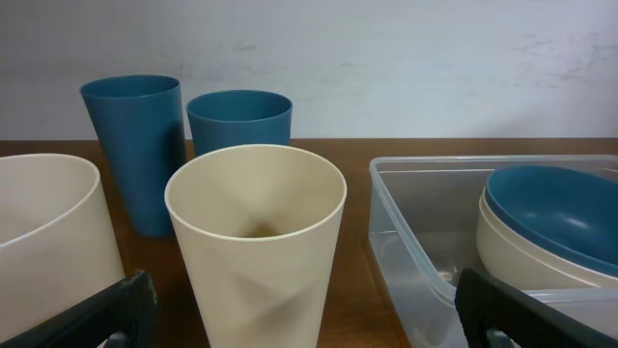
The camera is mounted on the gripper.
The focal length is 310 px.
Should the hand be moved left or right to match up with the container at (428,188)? right
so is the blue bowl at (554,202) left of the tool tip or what no
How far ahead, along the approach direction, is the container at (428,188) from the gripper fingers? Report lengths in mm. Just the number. 242
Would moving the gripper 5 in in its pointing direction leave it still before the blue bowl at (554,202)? yes
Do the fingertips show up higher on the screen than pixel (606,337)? yes
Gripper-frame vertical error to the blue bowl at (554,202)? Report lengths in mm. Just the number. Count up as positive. -114
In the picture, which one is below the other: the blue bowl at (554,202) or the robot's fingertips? the robot's fingertips
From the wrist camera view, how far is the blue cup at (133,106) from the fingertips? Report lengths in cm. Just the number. 26
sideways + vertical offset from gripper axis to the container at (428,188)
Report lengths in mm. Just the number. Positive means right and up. (134, -98)
